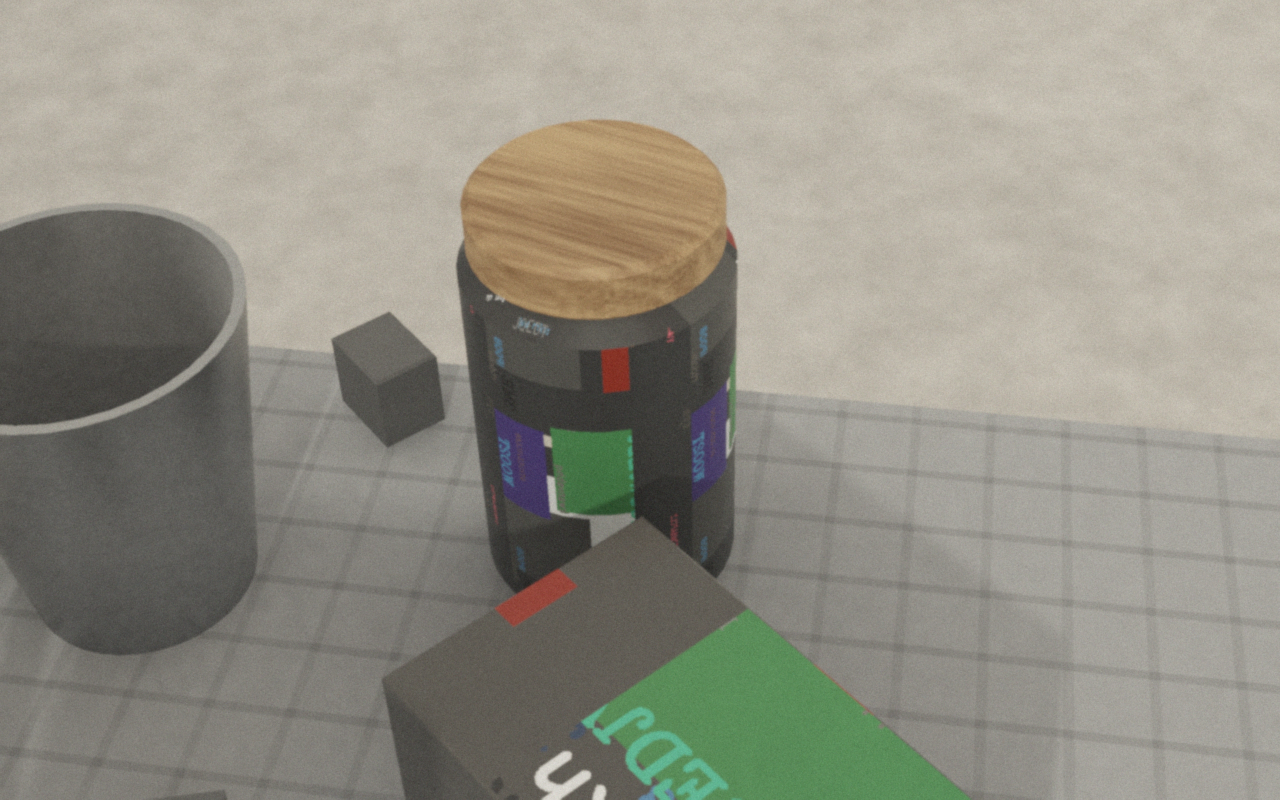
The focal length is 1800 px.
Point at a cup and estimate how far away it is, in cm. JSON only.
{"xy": [143, 473], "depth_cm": 42.7}
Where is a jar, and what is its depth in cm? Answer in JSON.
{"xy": [600, 343], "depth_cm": 40.9}
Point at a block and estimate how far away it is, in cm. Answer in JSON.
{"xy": [388, 378], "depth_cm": 51.8}
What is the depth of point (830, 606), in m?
0.48
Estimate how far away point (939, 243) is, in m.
1.62
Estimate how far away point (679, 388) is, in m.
0.42
